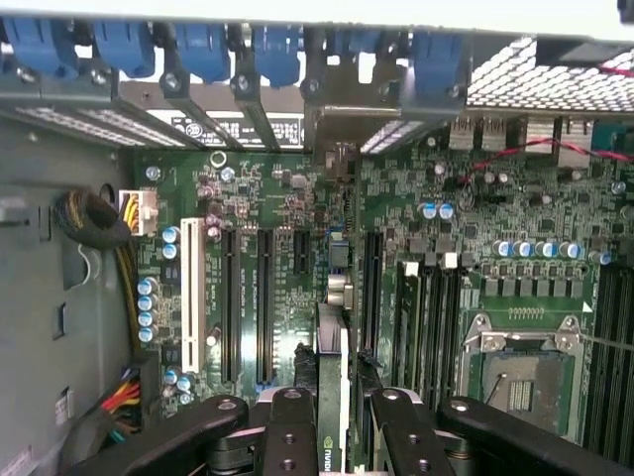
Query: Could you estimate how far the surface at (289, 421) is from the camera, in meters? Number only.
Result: 0.092
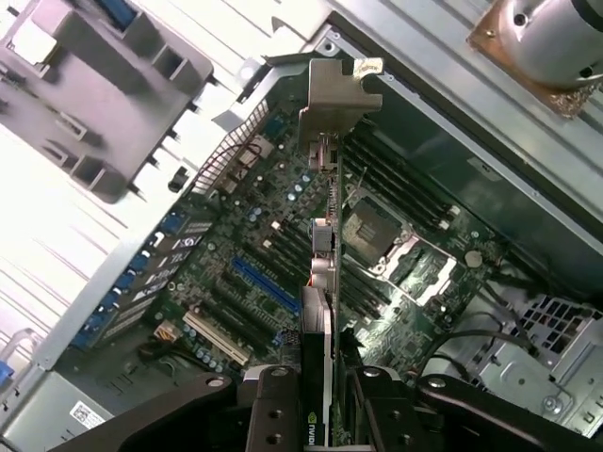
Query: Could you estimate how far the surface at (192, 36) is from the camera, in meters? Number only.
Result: 0.439
